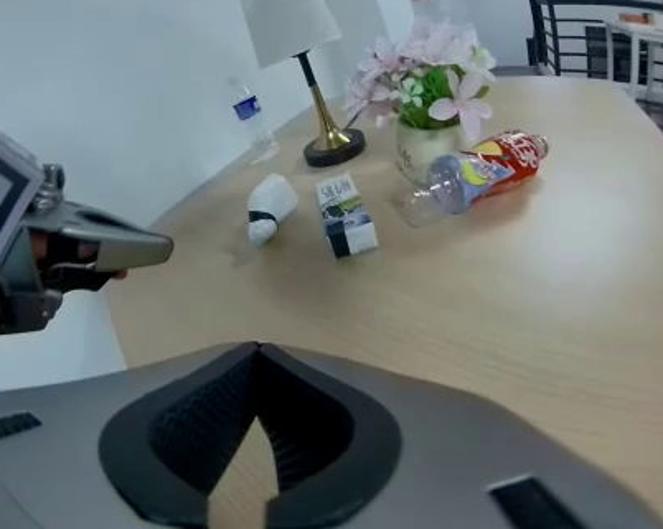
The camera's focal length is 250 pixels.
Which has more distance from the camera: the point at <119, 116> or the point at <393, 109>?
The point at <119, 116>.
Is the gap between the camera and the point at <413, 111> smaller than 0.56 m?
Yes.
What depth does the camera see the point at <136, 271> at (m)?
About 0.397 m.
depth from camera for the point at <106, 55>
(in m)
About 0.301 m.
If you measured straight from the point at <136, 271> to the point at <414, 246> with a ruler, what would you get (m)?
About 0.488 m.
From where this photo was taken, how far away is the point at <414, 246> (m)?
About 0.275 m.
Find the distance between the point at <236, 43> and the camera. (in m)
About 0.561 m.
